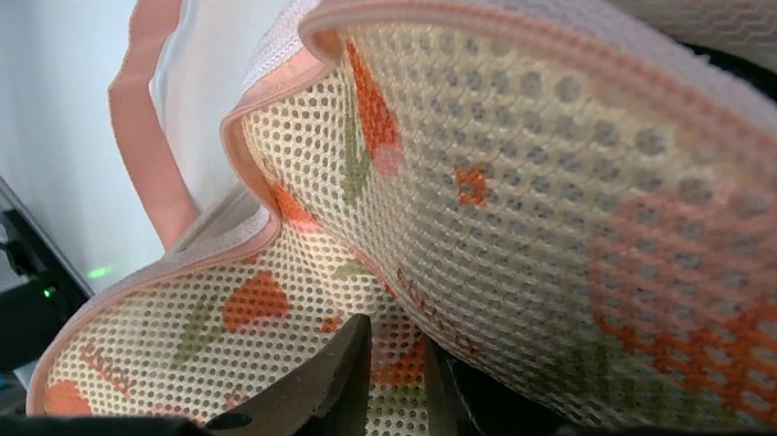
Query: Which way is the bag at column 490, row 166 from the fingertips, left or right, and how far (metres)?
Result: right 0.015 m
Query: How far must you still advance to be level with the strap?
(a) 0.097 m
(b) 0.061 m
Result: (a)
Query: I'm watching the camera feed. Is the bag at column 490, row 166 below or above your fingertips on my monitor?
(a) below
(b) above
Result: (b)
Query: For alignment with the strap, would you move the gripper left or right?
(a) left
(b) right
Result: (a)
